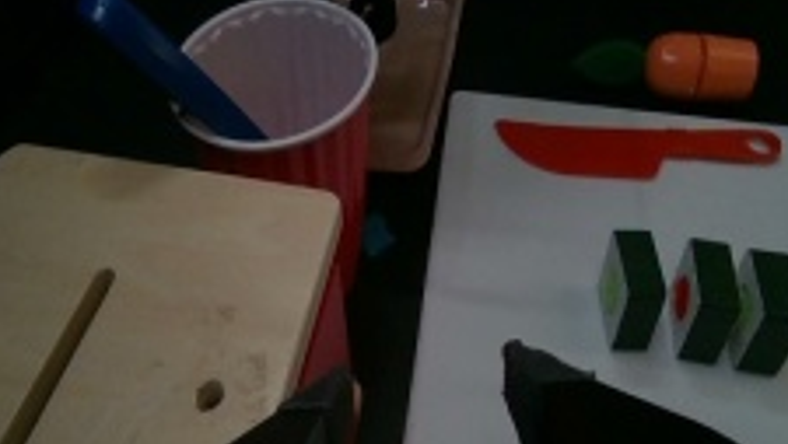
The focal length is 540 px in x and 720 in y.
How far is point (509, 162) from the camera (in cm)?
35.6
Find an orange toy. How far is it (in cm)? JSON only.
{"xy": [705, 64], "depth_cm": 37.1}
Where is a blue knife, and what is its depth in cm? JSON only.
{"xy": [162, 54], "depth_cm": 19.0}
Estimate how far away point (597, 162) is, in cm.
35.3
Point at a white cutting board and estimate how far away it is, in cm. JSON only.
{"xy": [499, 228], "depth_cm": 32.4}
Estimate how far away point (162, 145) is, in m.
0.376
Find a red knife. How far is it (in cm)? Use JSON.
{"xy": [635, 152], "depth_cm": 35.8}
